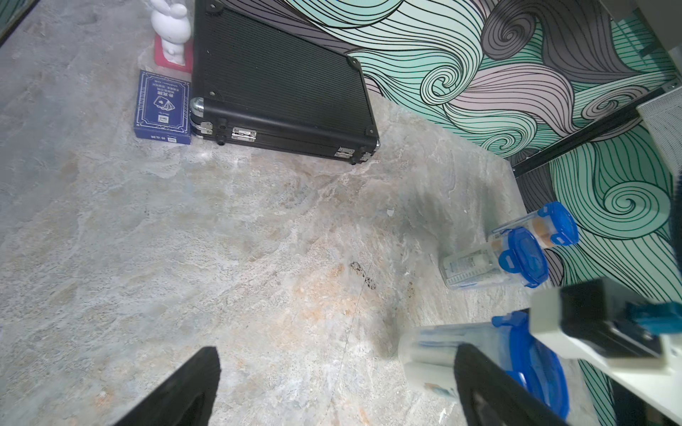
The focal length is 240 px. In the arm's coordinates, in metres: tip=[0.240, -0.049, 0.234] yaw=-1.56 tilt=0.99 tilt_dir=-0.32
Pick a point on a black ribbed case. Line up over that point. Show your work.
Black ribbed case: at (281, 93)
Going straight down, the gripper lands at: (248, 343)
Offset right in the picture ≈ -0.011 m, after correcting for the viewing angle (in raw pixels, the point is right of the landing spot)
Offset up in the picture ≈ 0.316 m
Picture right, in the arm's axes = (cos(yaw), sin(yaw)) = (cos(-1.56), sin(-1.56)) = (0.011, -1.000)
Picture up, in the arm's axes = (-sin(yaw), cos(yaw)) = (1.000, 0.011)
Move = offset right × picture right + offset up × picture up = -0.011 × (0.011, -1.000) + 0.316 × (1.000, 0.011) = (0.316, 0.014) m
Target = tip + move = (0.240, -0.049) + (0.316, 0.014) = (0.556, -0.035) m
Distance to move = √(0.316² + 0.014²) = 0.316 m
Lined up before the move (within 0.02 m)? 0.316 ≥ 0.02, so no
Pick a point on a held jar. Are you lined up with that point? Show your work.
Held jar: at (443, 350)
Going straight down, the gripper lands at: (248, 343)
Offset right in the picture ≈ 0.196 m
Offset up in the picture ≈ -0.007 m
Picture right, in the arm's axes = (cos(yaw), sin(yaw)) = (cos(-1.56), sin(-1.56)) = (0.011, -1.000)
Picture up, in the arm's axes = (-sin(yaw), cos(yaw)) = (1.000, 0.011)
Move = offset right × picture right + offset up × picture up = 0.196 × (0.011, -1.000) + (-0.007) × (1.000, 0.011) = (-0.005, -0.196) m
Target = tip + move = (0.240, -0.049) + (-0.005, -0.196) = (0.235, -0.245) m
Distance to move = √((-0.005)² + (-0.196)²) = 0.196 m
Lined up (within 0.02 m)? 0.196 ≥ 0.02, so no
